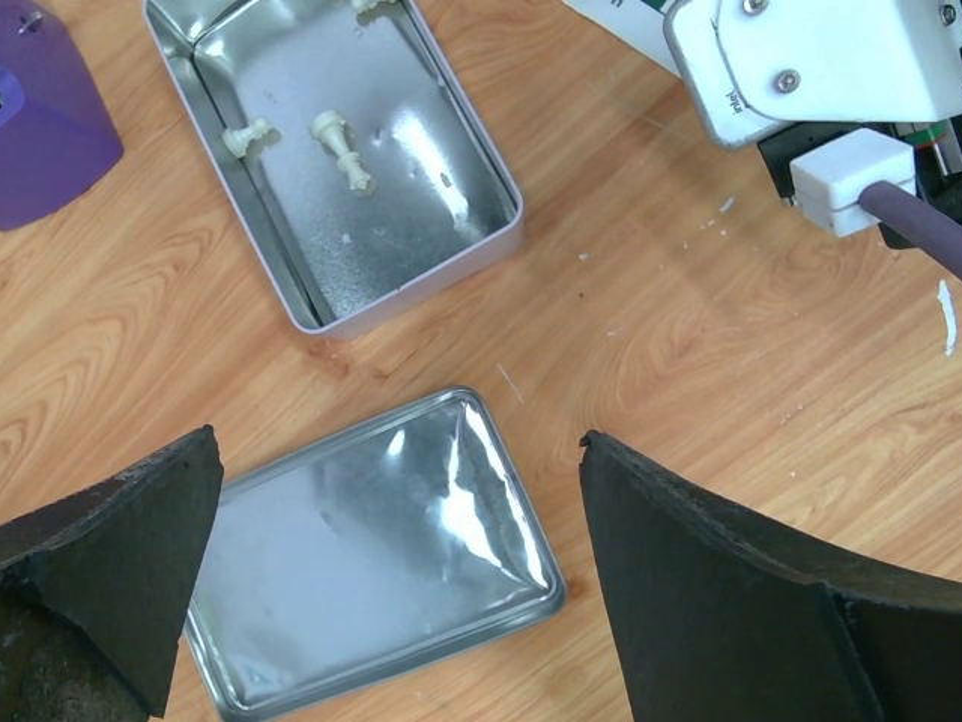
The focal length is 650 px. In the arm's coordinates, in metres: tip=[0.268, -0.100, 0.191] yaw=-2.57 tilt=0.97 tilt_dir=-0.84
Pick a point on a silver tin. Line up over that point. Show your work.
Silver tin: at (378, 560)
Spot straight below the gripper: (479, 424)
Error right in the image ≈ -0.052 m
Error up in the image ≈ -0.070 m
Image right, in the arm's axes = (cos(yaw), sin(yaw)) = (cos(-2.57), sin(-2.57)) = (-0.841, -0.541)
Image up, in the arm's axes = (-sin(yaw), cos(yaw)) = (0.541, -0.841)
Move = error right × image right + error up × image up = -0.052 × (-0.841, -0.541) + (-0.070) × (0.541, -0.841) = (0.006, 0.087) m
Goal = tip + move = (0.268, -0.100) + (0.006, 0.087) = (0.274, -0.013) m
Length of the move = √(0.006² + 0.087²) = 0.087 m
Lined up before moving (within 0.02 m)? 0.087 ≥ 0.02, so no
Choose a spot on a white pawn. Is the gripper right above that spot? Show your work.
White pawn: at (329, 124)
Spot straight below the gripper: (479, 424)
Error right in the image ≈ -0.074 m
Error up in the image ≈ 0.150 m
Image right, in the arm's axes = (cos(yaw), sin(yaw)) = (cos(-2.57), sin(-2.57)) = (-0.841, -0.541)
Image up, in the arm's axes = (-sin(yaw), cos(yaw)) = (0.541, -0.841)
Move = error right × image right + error up × image up = -0.074 × (-0.841, -0.541) + 0.150 × (0.541, -0.841) = (0.143, -0.086) m
Goal = tip + move = (0.268, -0.100) + (0.143, -0.086) = (0.411, -0.186) m
Length of the move = √(0.143² + (-0.086)²) = 0.167 m
Lined up (within 0.02 m)? 0.167 ≥ 0.02, so no
